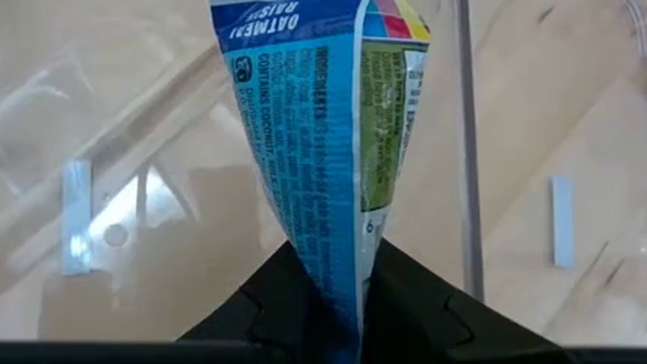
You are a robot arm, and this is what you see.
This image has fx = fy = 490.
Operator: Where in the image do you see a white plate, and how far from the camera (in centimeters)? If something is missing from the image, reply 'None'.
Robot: None
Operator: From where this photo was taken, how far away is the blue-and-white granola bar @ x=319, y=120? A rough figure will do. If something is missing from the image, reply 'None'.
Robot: Estimated at 7 cm.
